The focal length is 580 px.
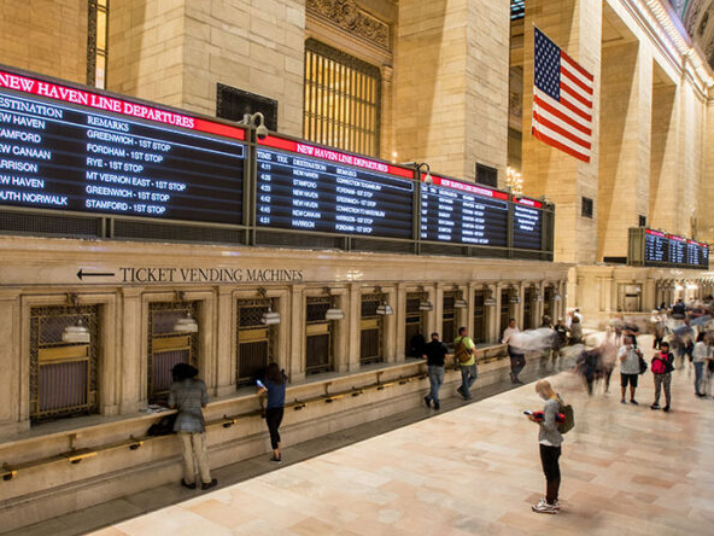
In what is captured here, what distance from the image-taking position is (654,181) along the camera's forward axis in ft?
119

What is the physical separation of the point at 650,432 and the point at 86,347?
30.9 ft

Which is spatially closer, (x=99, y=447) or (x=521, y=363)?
(x=99, y=447)

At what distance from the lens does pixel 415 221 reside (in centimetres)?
1193

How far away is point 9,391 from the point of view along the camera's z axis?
613 cm

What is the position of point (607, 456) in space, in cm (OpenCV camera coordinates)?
(388, 292, 900)

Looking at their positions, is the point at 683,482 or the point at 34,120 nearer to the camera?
the point at 34,120

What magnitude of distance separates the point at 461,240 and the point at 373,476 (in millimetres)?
6930

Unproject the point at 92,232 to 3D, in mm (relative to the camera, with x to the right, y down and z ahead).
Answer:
(-3087, -417, 6726)

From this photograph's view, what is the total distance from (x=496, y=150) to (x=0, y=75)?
531 inches

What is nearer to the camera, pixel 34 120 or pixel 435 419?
pixel 34 120

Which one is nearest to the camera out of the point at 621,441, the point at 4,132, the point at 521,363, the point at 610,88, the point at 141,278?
the point at 4,132

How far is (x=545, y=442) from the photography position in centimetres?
687

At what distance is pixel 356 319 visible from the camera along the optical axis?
10.7 metres

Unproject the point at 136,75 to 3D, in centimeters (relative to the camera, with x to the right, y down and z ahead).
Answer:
(-369, -323, 963)

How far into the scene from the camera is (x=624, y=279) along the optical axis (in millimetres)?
25427

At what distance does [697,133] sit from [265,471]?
48.8 metres

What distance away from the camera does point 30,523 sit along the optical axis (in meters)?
6.16

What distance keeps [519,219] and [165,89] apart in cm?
1035

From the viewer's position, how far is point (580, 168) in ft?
74.6

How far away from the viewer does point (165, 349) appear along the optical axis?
25.4ft

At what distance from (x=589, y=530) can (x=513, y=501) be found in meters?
0.98

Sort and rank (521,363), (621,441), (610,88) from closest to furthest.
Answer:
(621,441)
(521,363)
(610,88)
